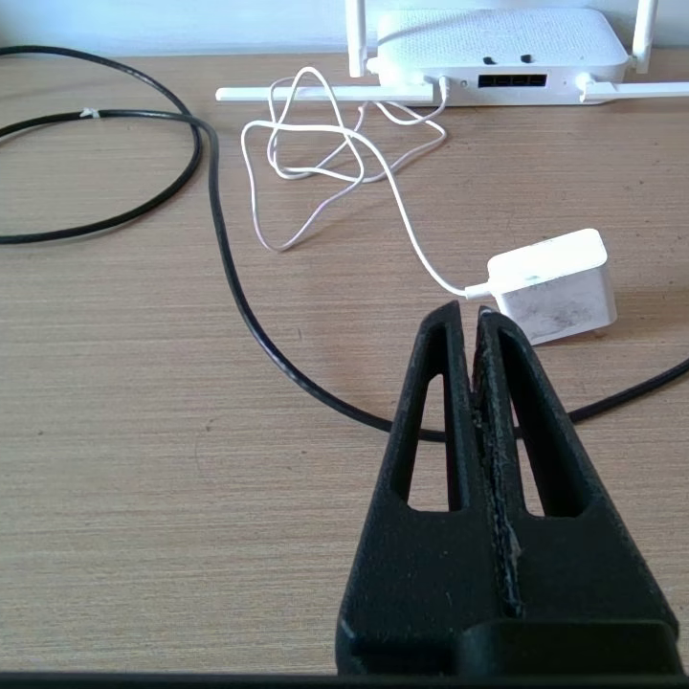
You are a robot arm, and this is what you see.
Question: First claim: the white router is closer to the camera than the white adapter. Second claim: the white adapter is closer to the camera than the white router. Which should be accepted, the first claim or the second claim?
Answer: the second claim

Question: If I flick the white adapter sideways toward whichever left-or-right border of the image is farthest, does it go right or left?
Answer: left

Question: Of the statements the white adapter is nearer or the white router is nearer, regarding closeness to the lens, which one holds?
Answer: the white adapter is nearer

